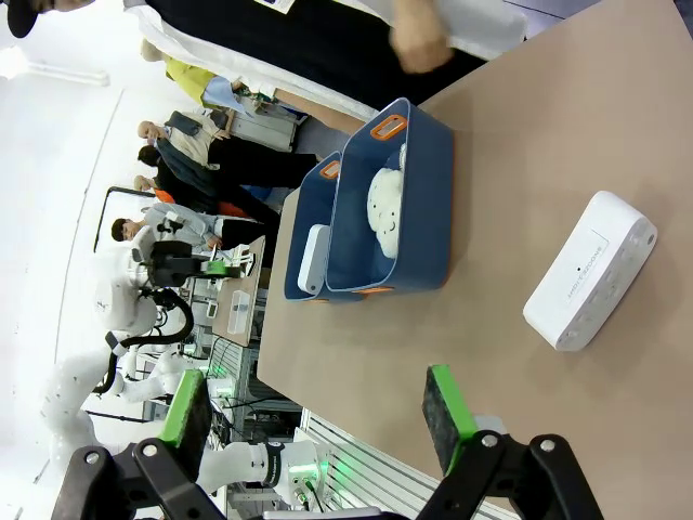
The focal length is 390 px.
1. Pixel <162, 85> to pixel <105, 208>, how far?
1: 2.7 feet 2: 1.6 feet 3: 4.6 feet 4: 1.0 feet
3
2. Pixel <87, 142> to pixel <521, 317>, how far?
1: 13.5 feet 2: 28.2 feet 3: 58.6 feet
1
3. Pixel <572, 335> to pixel <49, 239>, how far?
1: 20.5 feet 2: 13.1 feet
2
4. Looking at this photo, is pixel <162, 85> farther from the camera than pixel <572, 335>?
1: No 2: Yes
2
5. How far is pixel <49, 239> from where the picture was taken?
1: 9.6 feet 2: 19.0 feet
1
6. In this picture, how far from the camera is pixel <521, 317>?
1: 0.4 feet 2: 2.4 feet 3: 0.8 feet 4: 1.4 feet
4
7. Is pixel <251, 309> or is pixel <87, 142> the farther one from the camera?
1: pixel <87, 142> 2: pixel <251, 309>
1
